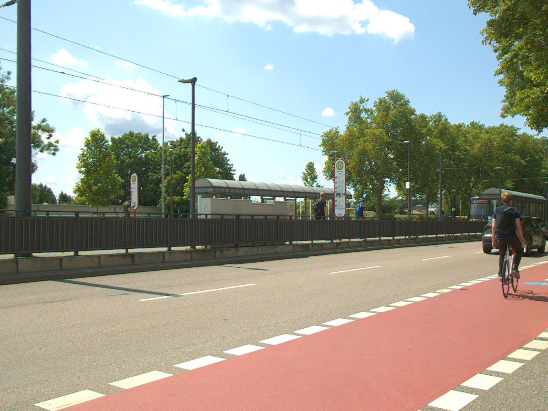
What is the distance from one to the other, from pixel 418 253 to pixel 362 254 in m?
2.56

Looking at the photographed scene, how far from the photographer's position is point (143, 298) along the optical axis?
32.6 ft

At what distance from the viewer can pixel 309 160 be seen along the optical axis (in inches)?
2979

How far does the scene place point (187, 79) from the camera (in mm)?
16722

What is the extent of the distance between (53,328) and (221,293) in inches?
150

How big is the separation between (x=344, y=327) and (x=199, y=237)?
9.32m

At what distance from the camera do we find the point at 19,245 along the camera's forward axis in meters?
12.2

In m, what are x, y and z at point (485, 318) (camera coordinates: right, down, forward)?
(3.07, 1.57, 8.44)

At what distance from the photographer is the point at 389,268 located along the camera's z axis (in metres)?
15.9

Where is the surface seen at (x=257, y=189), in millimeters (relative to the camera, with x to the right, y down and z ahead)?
(-993, -973, 36849)

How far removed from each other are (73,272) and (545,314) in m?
9.18

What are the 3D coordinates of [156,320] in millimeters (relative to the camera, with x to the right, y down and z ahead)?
(-1575, 1475, 7974)

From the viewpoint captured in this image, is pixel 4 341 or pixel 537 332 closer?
pixel 4 341

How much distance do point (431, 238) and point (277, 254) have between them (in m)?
14.5

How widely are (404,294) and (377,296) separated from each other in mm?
653

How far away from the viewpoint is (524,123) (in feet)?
87.7

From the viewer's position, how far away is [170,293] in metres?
10.5

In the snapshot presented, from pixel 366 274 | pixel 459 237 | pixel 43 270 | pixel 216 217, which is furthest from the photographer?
pixel 459 237

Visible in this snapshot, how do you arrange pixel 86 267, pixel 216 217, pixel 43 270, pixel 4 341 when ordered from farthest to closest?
pixel 216 217, pixel 86 267, pixel 43 270, pixel 4 341

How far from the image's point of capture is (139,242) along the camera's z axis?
1477 cm

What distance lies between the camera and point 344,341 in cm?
690

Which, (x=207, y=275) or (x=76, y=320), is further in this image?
(x=207, y=275)

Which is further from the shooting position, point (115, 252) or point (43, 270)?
point (115, 252)
